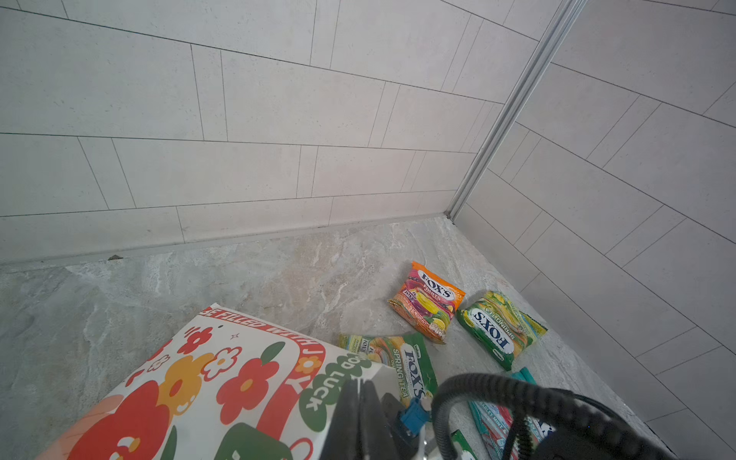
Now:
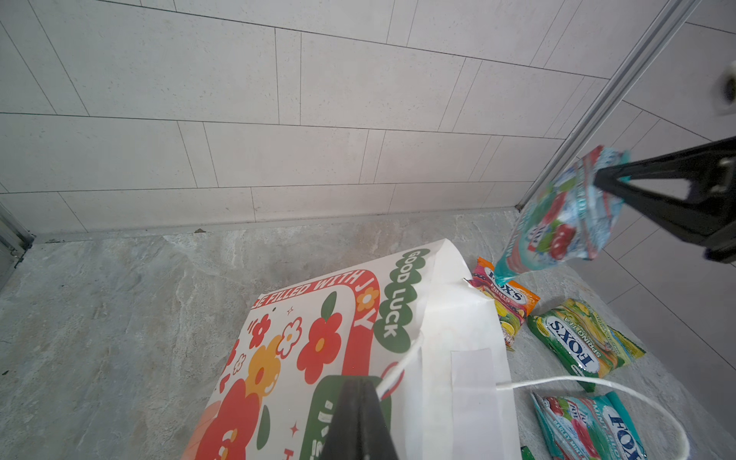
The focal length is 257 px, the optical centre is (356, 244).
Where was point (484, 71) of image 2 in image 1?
[403, 94]
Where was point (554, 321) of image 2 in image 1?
[477, 312]
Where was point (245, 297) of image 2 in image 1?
[173, 326]
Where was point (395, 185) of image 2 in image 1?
[333, 198]
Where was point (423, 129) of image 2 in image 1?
[354, 145]
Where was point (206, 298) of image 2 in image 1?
[123, 333]
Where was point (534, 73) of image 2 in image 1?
[446, 98]
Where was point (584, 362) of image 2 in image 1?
[502, 345]
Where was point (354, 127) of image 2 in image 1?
[285, 143]
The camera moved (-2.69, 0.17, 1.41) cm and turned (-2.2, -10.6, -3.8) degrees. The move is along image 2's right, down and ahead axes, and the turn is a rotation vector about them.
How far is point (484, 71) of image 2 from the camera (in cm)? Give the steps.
Same point in image 1: (403, 94)
Lens distortion: small, but non-square pixels can throw off triangulation
Depth: about 49.2 cm
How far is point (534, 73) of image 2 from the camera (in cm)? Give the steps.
Same point in image 1: (446, 98)
Lens distortion: small, but non-square pixels can throw off triangulation
Depth: about 52.3 cm
